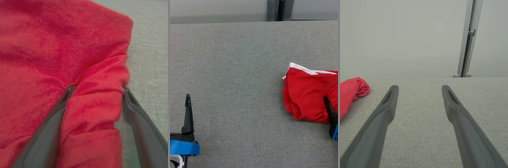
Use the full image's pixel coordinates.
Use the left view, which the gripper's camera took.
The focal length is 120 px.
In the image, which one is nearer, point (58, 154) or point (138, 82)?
point (58, 154)

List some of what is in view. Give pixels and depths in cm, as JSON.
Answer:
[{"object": "garment", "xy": [20, 58], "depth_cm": 10.6}]

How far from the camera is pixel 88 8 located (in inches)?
3.61

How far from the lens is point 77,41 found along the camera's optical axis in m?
0.099

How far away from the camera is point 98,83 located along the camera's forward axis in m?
0.086

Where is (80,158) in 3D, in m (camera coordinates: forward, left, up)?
(0.065, 0.002, -0.042)

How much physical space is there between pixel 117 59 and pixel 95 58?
0.019 m

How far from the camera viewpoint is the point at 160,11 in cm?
17.5

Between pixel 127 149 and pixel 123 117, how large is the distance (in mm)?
22

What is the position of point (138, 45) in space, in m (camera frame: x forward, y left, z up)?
(0.125, -0.063, 0.045)

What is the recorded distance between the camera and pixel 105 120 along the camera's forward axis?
0.237ft

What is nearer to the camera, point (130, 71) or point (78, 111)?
point (78, 111)

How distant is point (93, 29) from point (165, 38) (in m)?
0.100

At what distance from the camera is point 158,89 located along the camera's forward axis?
0.093 m

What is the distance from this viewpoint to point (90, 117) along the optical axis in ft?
0.242

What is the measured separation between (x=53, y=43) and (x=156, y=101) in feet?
0.335

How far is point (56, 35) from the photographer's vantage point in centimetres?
10.3

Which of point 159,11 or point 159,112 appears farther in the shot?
point 159,11
